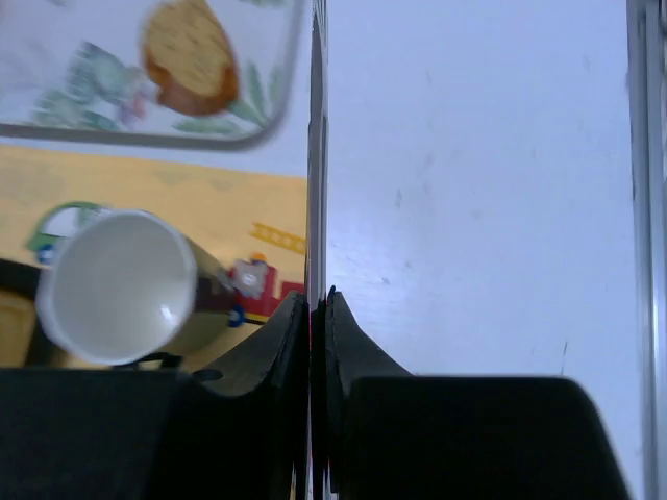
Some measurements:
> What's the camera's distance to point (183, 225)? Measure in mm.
340 mm.
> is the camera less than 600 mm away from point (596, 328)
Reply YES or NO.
YES.
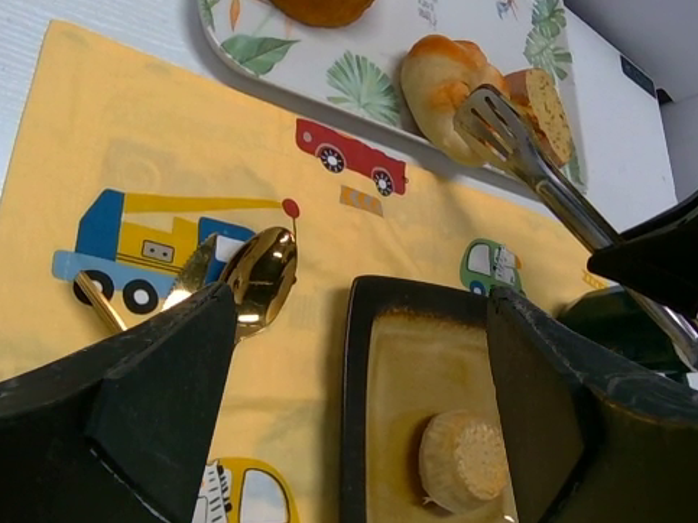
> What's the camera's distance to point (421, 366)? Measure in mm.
404 mm.
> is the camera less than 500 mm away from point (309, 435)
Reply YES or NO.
YES.
